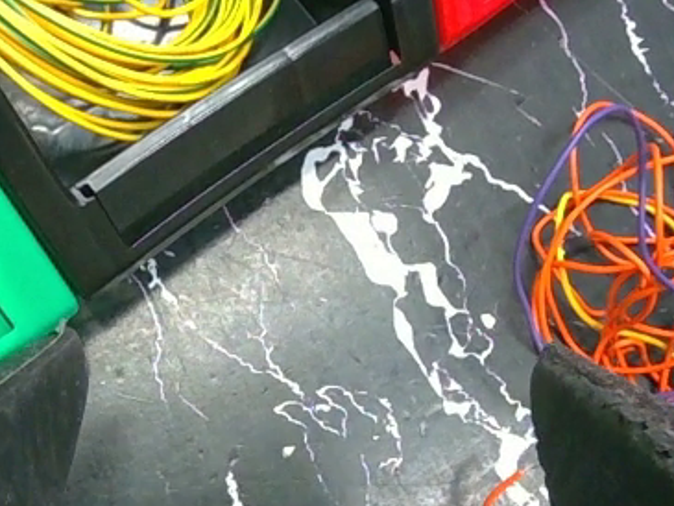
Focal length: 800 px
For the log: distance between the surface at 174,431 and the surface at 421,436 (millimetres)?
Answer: Approx. 71 millimetres
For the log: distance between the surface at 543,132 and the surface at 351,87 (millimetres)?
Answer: Approx. 79 millimetres
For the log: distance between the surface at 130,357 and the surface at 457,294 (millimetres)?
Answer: Approx. 98 millimetres
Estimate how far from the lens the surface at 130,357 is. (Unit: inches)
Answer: Approx. 8.7 inches
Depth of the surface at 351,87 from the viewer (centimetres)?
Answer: Approx. 21.9 centimetres
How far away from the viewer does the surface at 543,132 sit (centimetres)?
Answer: Approx. 26.4 centimetres
